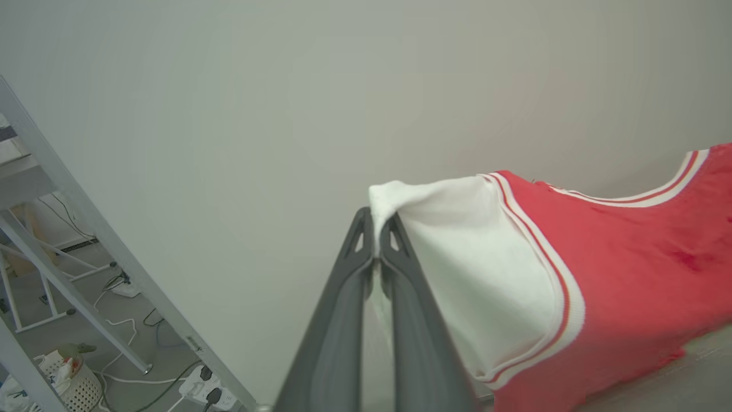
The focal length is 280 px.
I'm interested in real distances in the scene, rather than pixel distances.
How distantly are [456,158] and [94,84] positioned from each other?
0.38m

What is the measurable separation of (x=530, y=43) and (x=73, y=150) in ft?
1.61

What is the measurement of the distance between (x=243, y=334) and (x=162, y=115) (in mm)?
312

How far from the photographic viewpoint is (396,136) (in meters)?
0.30

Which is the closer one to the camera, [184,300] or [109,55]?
[109,55]

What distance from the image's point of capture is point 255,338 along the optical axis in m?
0.41

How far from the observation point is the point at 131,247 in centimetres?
32.9

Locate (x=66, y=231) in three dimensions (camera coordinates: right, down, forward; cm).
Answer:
(-238.2, 28.5, 209.6)

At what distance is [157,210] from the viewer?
31.3 centimetres

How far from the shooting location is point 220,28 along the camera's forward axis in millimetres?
245

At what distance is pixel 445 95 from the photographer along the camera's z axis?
0.946ft

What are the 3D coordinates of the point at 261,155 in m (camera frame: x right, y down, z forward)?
(-0.112, -0.043, 0.297)

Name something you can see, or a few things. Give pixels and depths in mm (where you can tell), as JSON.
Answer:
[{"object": "power strip", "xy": [206, 389], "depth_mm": 798}, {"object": "garment", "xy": [629, 264]}, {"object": "white basket", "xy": [69, 383], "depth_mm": 768}]

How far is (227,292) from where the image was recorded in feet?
1.21

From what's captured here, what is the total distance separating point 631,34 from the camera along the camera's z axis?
0.28 metres

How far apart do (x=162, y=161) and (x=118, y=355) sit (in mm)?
1262

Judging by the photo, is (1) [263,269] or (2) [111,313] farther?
(2) [111,313]

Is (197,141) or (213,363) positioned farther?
(213,363)
